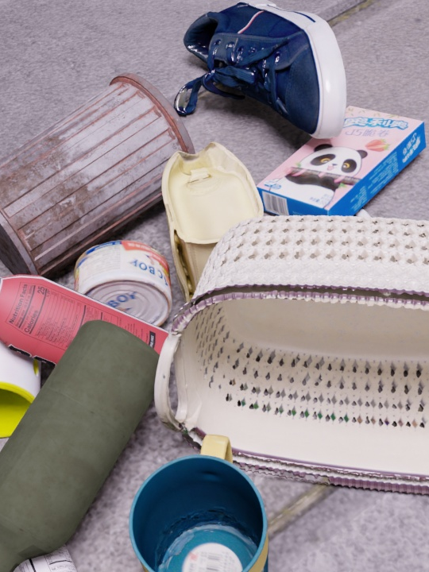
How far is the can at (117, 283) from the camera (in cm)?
63.6
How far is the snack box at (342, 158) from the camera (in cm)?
71.1
